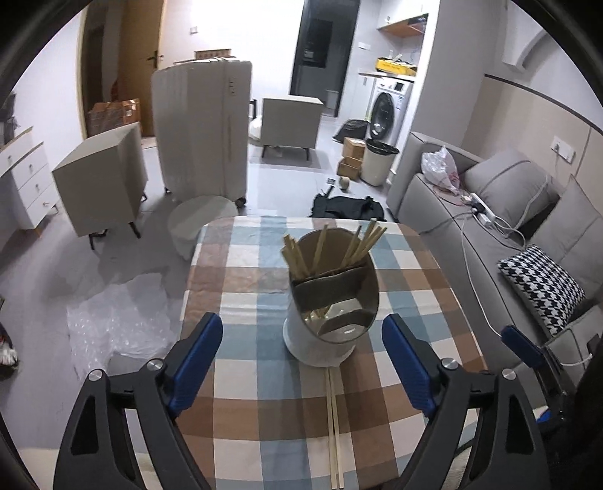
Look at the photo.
So which is further, pixel (479, 248) or pixel (291, 444)? -> Pixel (479, 248).
Locate a checked tablecloth and estimate the distance from the camera (m). -> (240, 407), 0.27 metres
Do you have the white utensil holder in sight? Yes or no? -> Yes.
